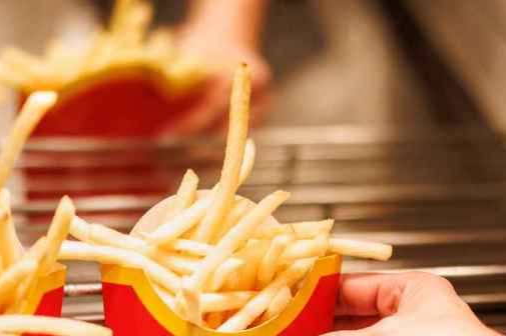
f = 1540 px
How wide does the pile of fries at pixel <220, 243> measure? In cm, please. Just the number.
14.7

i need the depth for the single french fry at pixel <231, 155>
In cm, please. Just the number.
68.6

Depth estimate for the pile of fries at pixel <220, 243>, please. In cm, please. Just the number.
67.5

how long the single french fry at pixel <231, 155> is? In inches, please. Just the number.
3.2

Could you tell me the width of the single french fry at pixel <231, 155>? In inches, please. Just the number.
0.3

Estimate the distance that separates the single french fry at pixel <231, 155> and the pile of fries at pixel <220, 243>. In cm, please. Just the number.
4.1

